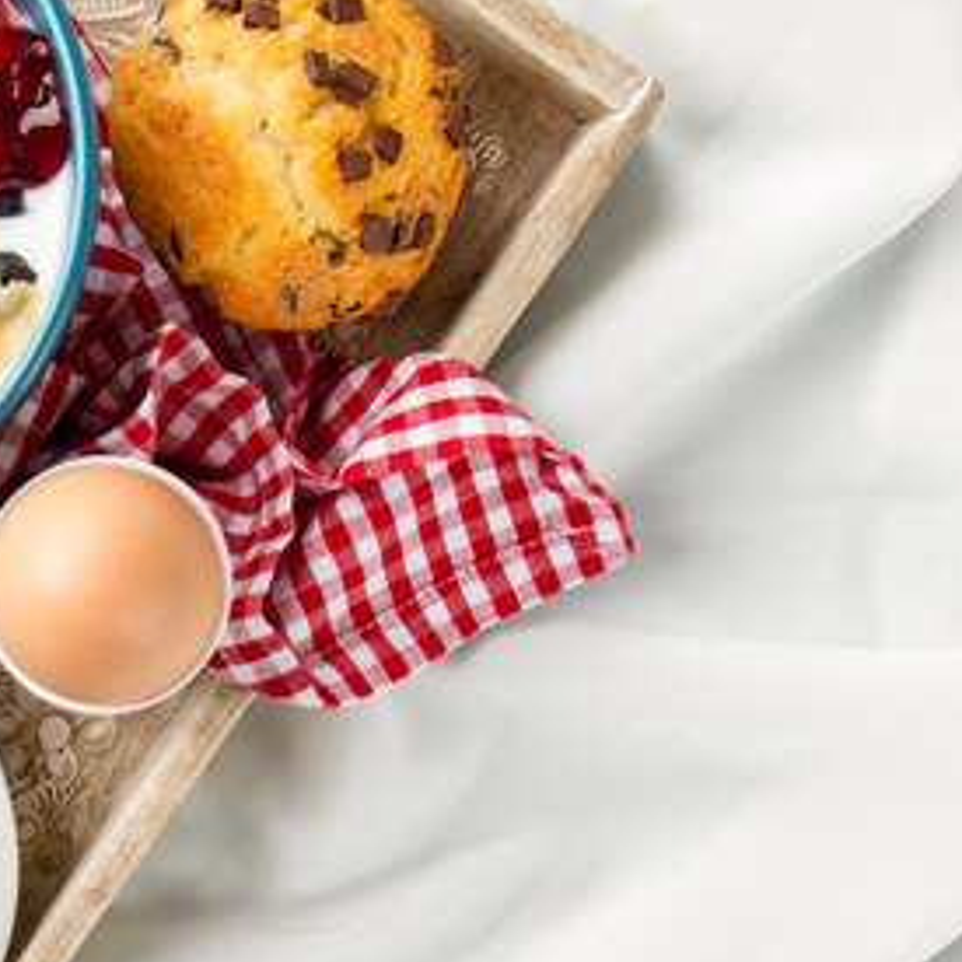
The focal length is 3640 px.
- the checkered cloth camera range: 0.723 metres
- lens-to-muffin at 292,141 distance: 0.694 metres
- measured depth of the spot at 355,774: 0.777 metres
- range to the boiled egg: 0.680 metres
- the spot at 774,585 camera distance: 0.769 metres
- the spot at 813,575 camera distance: 0.768 metres
